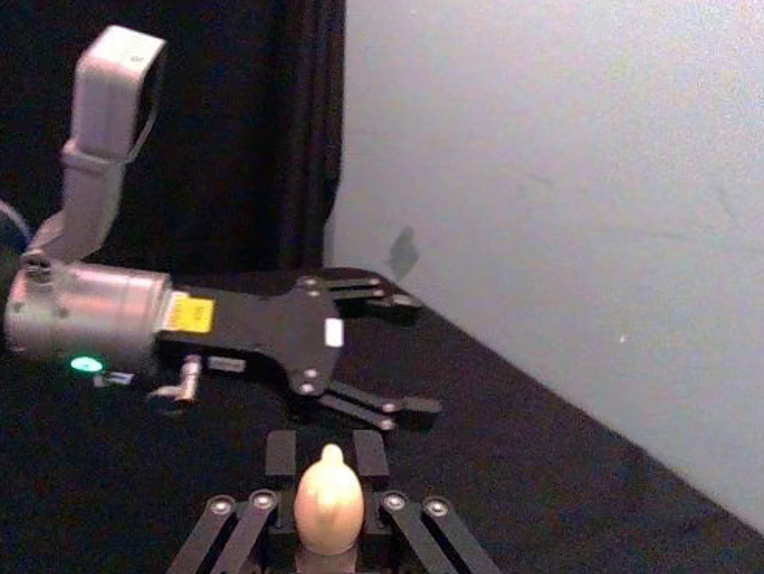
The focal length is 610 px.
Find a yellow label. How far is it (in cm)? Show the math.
Pixel: (191, 314)
Opposite edges: (169, 311), (212, 317)
Size in pixels = √((212 - 169)² + (317 - 311)²) = 43 px
Actual size ≈ 2.3 cm
Distance from the camera = focal length × actual size / size in pixels = 610 × 2.3 / 43 = 32.6 cm
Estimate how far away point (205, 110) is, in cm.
93.5
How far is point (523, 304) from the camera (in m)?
0.60
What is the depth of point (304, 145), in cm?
94.3
